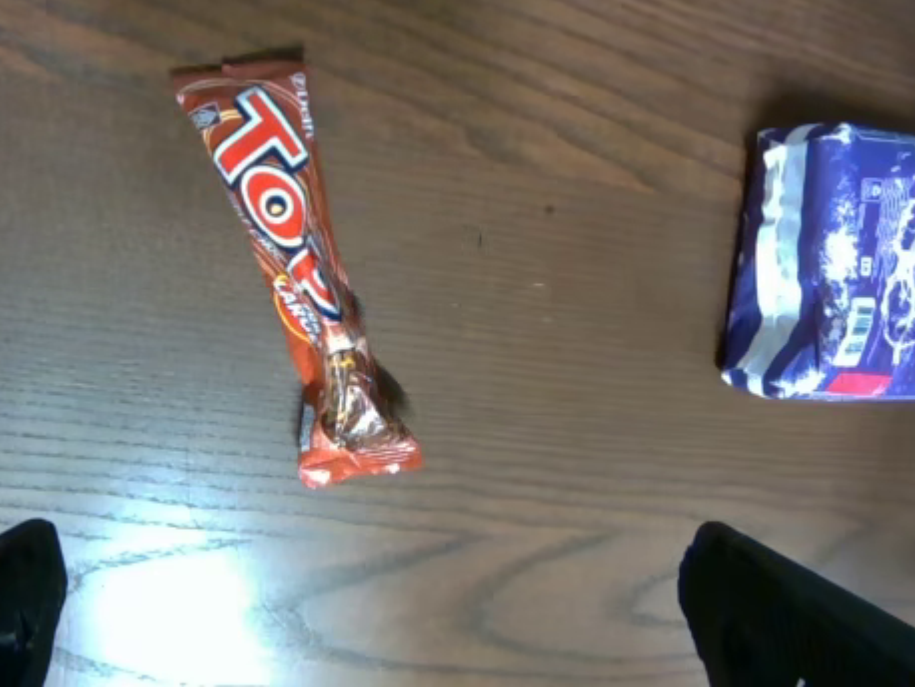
how far forward must the claw go to be level with the purple packet
Answer in inches. Leave out the unit.
8.6

The purple packet sideways from the fingers: how far (inches)?
9.2 to the right

